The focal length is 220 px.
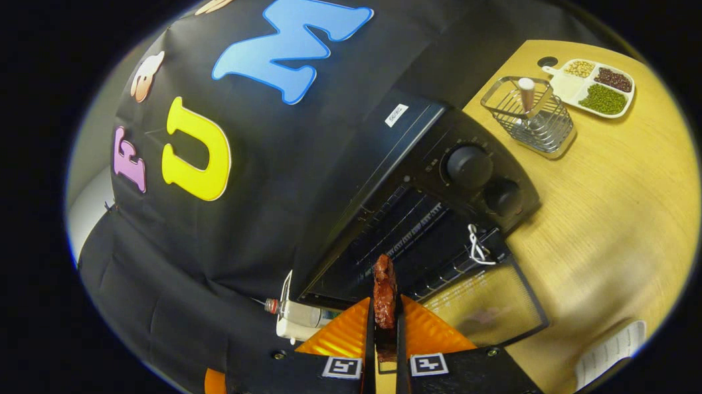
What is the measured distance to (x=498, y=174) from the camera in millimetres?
152

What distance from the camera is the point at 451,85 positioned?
376 millimetres

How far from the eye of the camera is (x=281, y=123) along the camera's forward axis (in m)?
0.458

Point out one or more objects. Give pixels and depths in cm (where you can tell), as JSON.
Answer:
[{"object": "black electric oven", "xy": [418, 166], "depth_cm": 15.1}, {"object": "wire basket", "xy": [532, 117]}, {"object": "white cord", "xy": [476, 249]}]

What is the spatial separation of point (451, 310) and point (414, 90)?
1.539 ft

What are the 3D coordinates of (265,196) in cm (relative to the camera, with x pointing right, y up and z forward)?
(-24.8, 0.6, 58.2)

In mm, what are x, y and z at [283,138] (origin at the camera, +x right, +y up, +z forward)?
(-165, 159, 480)

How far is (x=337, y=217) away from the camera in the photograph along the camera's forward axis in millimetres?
221

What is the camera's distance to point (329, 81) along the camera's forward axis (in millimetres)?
399

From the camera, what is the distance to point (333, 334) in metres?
0.084

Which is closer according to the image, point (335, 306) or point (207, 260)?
point (335, 306)

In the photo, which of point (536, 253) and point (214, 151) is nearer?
point (536, 253)

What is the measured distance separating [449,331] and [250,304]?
3.641 ft

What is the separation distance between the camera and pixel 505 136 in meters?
0.269

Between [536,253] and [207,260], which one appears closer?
[536,253]

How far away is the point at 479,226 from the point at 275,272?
0.818 metres

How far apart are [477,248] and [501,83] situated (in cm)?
25.1

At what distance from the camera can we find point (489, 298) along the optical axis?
0.175 metres
